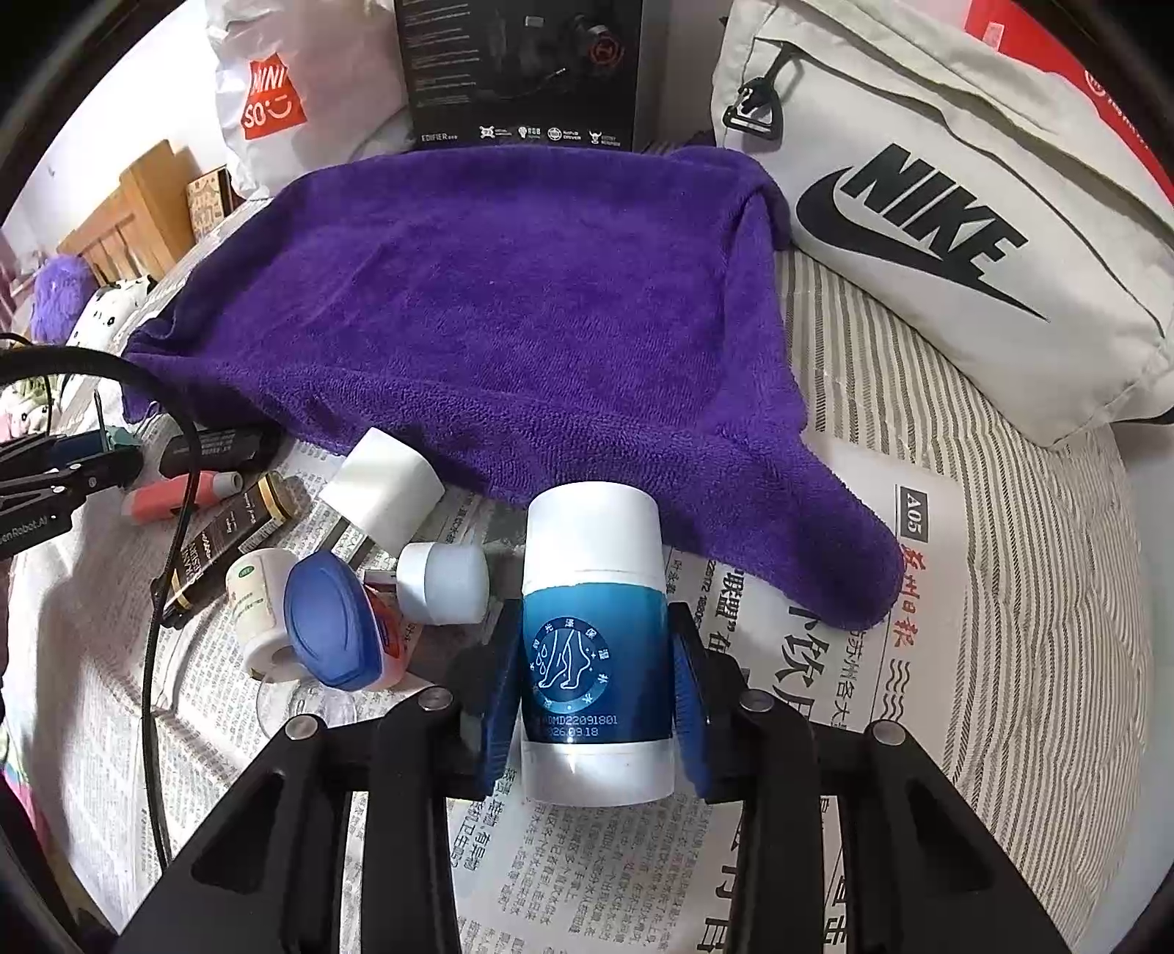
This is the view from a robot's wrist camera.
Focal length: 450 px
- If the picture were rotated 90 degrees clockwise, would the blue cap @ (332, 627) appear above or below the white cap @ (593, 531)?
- above
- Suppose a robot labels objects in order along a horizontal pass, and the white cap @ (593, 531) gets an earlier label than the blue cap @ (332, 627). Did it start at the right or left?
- right
